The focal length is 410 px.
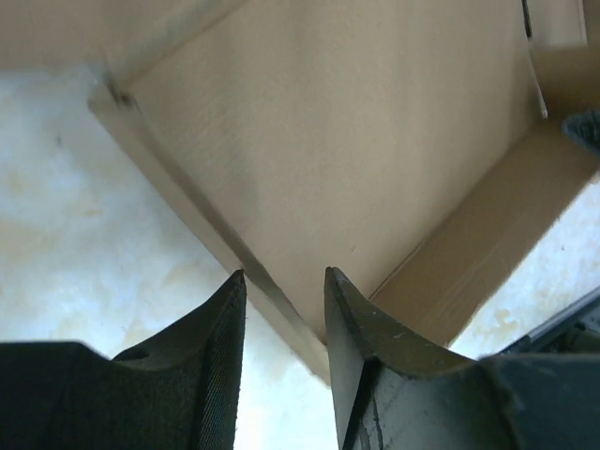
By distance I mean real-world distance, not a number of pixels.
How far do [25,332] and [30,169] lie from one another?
64mm

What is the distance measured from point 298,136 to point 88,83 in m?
0.095

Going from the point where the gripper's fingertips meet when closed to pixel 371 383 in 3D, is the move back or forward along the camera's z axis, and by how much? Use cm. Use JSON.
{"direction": "back", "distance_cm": 8.6}

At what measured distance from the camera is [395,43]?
219 millimetres

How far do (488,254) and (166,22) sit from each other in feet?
0.719

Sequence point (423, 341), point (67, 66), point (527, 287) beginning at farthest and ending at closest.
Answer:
point (527, 287) → point (67, 66) → point (423, 341)

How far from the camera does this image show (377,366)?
2.56 inches

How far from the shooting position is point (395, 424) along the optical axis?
57 mm

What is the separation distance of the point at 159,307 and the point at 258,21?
0.442 ft

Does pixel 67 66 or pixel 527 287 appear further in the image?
pixel 527 287

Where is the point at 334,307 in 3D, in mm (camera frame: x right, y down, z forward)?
(9, 23, 113)

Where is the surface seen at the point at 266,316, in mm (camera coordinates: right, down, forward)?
(-18, 50, 222)

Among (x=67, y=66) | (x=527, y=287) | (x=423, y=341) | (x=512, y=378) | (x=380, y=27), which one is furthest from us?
(x=527, y=287)

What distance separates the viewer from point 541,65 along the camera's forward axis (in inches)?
11.63

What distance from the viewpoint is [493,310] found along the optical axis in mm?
370

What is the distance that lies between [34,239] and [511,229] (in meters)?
0.261

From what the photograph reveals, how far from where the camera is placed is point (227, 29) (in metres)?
0.167

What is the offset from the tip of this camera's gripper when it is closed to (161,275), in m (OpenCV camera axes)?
(-0.058, 0.003, 0.031)

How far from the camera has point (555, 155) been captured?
0.944 feet

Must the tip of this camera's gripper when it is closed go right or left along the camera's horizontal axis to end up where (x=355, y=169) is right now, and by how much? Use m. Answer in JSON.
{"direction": "right", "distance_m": 0.035}

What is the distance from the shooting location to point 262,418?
24.0 centimetres

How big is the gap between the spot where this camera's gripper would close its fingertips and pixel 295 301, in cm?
8.1

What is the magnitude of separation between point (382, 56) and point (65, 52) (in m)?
0.151

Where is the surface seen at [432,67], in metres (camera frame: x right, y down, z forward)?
(0.078, -0.092, 0.240)

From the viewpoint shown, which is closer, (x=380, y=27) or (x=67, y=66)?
(x=67, y=66)

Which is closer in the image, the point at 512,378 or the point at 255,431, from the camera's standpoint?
the point at 512,378

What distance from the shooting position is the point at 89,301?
165 millimetres
